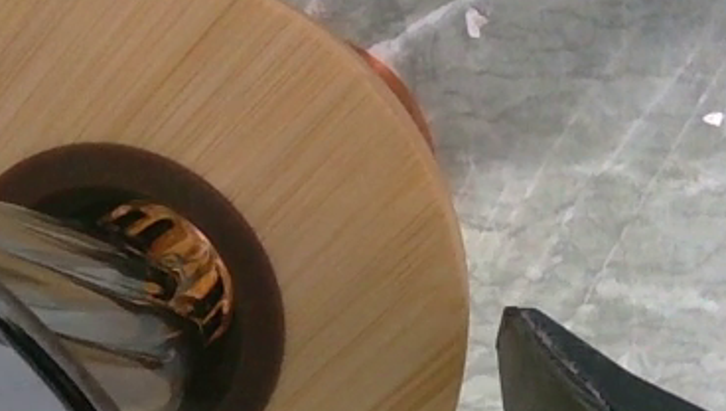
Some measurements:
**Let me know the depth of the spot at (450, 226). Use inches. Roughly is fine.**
5 in.

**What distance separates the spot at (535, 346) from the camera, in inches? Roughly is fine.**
5 in.

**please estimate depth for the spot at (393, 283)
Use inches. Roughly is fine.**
5 in.

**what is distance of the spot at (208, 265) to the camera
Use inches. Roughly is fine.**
6 in.

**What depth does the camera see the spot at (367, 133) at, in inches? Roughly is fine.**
5 in.

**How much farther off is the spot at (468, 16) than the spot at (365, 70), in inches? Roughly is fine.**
5 in.

